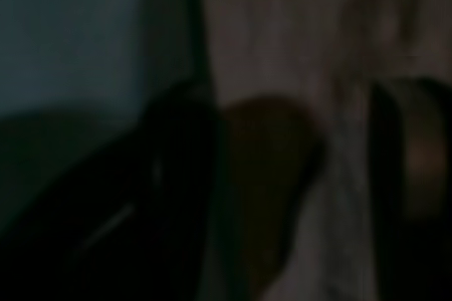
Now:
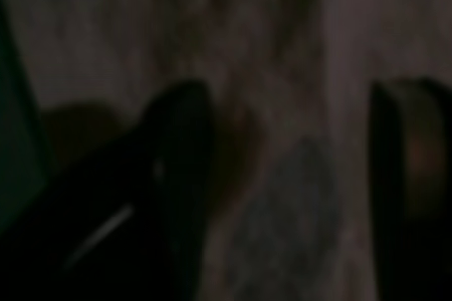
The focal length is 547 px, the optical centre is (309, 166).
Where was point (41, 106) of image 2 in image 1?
[222, 124]
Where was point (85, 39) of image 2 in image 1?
[273, 63]
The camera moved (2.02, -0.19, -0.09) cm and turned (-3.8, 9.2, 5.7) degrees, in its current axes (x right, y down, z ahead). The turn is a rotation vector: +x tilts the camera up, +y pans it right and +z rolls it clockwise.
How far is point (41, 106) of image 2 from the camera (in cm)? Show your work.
Match in image 1: (222, 124)
Lens distortion: small
Without the rotation = (222, 124) rotated by (3.8, -9.2, -5.7) degrees = (122, 99)
Shift in x = 122 - 41 = 81 px
Pixels from centre = 122 - 309 = -187 px
Depth = (focal length × move right - pixels from centre × move ahead) / shift = (547 × 2.02 - (-187) × (-0.09)) / 81 = (1104.94 - 16.83) / 81 = 1088.11 / 81 = 13.4 cm
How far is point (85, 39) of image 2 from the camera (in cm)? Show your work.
Match in image 1: (273, 63)
Lens distortion: small
Without the rotation = (273, 63) rotated by (3.8, -9.2, -5.7) degrees = (169, 30)
Shift in x = 169 - 85 = 84 px
Pixels from centre = 169 - 309 = -140 px
Depth = (focal length × move right - pixels from centre × move ahead) / shift = (547 × 2.02 - (-140) × (-0.09)) / 84 = (1104.94 - 12.6) / 84 = 1092.34 / 84 = 13.0 cm
